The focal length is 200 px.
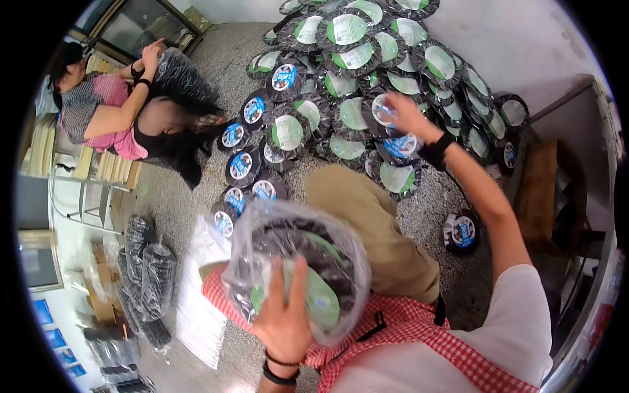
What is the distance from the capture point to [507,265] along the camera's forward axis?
0.190m

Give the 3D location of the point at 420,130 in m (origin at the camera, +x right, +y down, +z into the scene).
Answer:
(0.181, -0.136, 0.328)

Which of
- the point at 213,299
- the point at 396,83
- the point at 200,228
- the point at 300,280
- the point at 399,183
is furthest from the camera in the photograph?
the point at 200,228

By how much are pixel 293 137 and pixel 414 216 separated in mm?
553

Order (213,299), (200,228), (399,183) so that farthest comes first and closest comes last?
1. (200,228)
2. (399,183)
3. (213,299)

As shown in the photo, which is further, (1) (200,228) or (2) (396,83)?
(1) (200,228)

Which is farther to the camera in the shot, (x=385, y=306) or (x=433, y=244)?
(x=433, y=244)

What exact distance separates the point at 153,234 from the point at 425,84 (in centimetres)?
165.7

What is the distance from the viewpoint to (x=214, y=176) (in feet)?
2.952

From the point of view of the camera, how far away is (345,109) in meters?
0.662

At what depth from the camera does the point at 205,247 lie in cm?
86.8

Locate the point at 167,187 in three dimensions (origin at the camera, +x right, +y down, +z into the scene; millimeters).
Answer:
(-968, -100, 969)

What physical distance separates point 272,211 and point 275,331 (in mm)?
163

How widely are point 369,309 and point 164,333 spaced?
1.696m

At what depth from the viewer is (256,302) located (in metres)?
0.263

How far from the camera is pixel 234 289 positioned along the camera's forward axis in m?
0.274

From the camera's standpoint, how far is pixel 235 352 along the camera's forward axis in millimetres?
865

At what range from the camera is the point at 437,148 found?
1.185ft

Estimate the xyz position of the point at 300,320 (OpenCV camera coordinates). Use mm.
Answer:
(-28, 140, 210)

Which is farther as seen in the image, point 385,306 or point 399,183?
point 399,183

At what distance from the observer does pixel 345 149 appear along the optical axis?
0.730 meters

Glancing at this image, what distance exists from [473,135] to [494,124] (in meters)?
0.125

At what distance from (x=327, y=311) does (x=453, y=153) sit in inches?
12.80
